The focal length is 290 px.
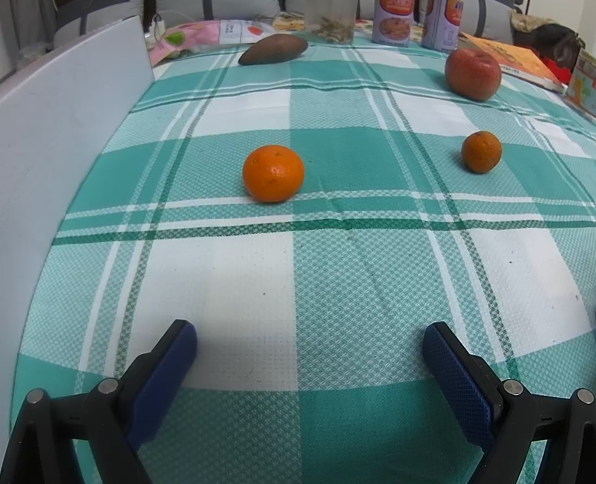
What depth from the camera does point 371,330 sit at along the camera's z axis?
113 millimetres

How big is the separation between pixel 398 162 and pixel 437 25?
0.40 m

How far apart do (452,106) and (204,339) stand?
0.956 feet

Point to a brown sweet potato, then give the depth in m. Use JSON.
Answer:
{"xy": [273, 49], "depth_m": 0.297}

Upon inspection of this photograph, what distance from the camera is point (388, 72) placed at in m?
0.29

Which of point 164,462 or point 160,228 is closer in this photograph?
point 164,462

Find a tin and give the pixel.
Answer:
[591, 83]

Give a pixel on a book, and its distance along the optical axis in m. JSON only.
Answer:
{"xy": [510, 56], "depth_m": 0.372}

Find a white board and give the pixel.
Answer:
[25,157]

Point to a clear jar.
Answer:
(331,7)

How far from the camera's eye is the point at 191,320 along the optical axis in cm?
11.8

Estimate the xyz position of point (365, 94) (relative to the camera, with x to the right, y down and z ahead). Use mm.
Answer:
(62, -138, 245)

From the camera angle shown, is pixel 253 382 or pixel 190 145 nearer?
pixel 253 382

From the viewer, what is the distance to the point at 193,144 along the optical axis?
20.2 centimetres

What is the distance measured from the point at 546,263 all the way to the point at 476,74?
219 mm

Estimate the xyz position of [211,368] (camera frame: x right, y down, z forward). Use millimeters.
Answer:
(-34, 50, 105)

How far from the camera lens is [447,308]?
11.7cm

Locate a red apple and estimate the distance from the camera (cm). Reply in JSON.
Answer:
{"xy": [473, 73], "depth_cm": 23.2}

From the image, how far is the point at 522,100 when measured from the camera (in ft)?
0.93

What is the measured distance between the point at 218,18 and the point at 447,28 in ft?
3.17

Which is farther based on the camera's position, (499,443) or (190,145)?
(190,145)

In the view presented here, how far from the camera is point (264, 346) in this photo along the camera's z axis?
0.364ft

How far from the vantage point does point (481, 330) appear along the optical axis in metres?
0.11
